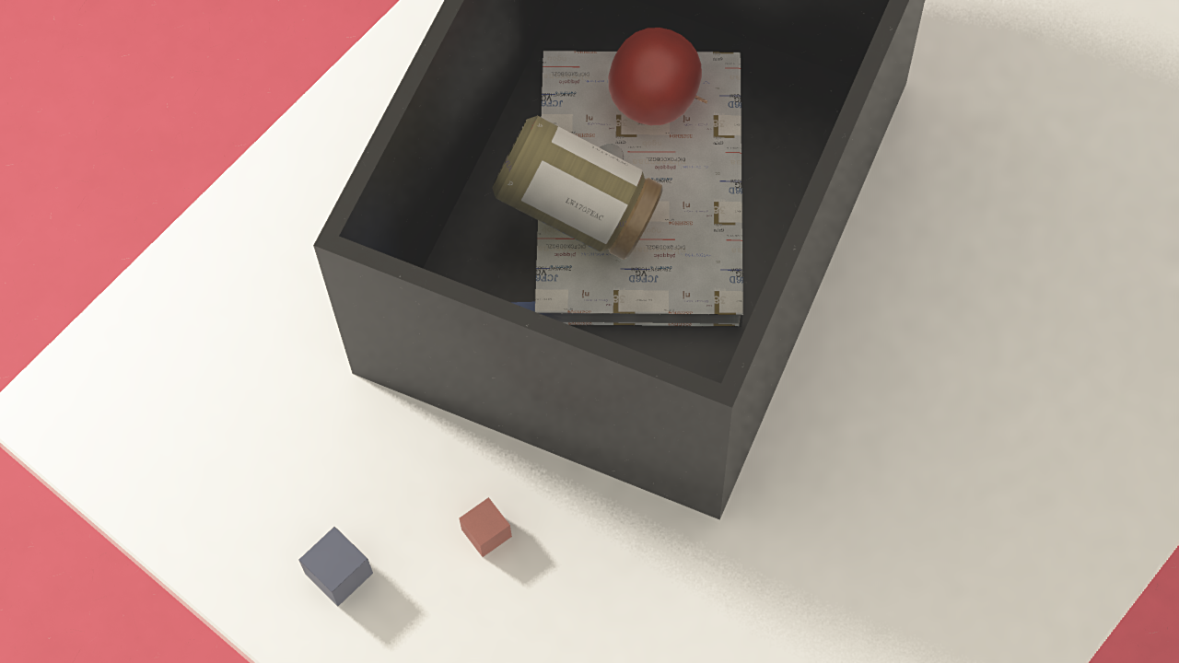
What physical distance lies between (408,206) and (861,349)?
0.360 metres

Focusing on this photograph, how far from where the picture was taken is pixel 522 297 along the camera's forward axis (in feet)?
5.476

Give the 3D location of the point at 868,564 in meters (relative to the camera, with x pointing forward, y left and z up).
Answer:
(1.580, -0.202, -0.169)

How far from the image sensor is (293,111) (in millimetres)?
1743

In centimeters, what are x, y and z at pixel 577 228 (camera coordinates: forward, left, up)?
(160.9, 0.9, 7.6)

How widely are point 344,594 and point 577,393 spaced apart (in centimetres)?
23.6

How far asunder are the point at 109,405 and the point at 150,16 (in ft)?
3.437

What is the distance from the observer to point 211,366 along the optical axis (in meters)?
1.654

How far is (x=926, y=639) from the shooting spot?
1.557m

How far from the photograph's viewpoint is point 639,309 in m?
1.637

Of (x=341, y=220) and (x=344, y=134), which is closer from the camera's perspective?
(x=341, y=220)

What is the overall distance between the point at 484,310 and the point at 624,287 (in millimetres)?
239

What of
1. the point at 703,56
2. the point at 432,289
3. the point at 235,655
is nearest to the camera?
the point at 432,289

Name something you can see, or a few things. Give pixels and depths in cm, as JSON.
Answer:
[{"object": "cube", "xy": [335, 566], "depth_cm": 155.0}, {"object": "block", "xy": [485, 527], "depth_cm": 156.9}]

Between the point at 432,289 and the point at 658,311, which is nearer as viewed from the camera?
the point at 432,289

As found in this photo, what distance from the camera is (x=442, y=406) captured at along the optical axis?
1.629m

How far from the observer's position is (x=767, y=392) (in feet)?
5.205

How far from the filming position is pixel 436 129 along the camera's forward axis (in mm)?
1576
